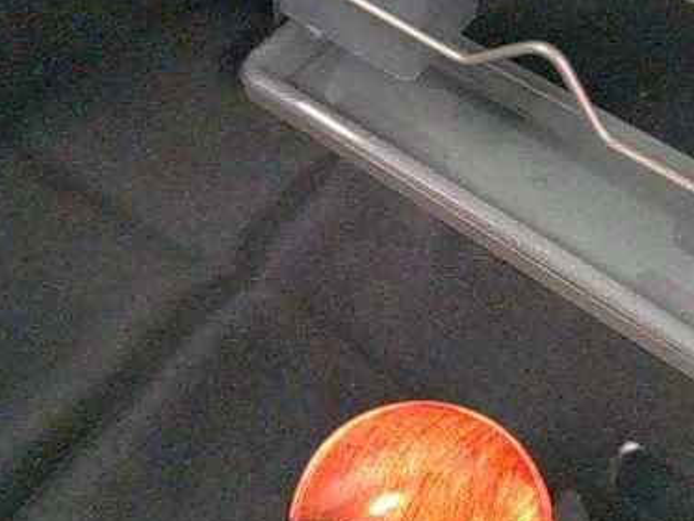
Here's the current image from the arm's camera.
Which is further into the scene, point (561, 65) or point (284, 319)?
point (284, 319)
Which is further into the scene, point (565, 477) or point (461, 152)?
point (461, 152)
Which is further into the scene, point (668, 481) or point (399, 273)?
point (399, 273)
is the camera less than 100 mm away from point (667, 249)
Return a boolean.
false
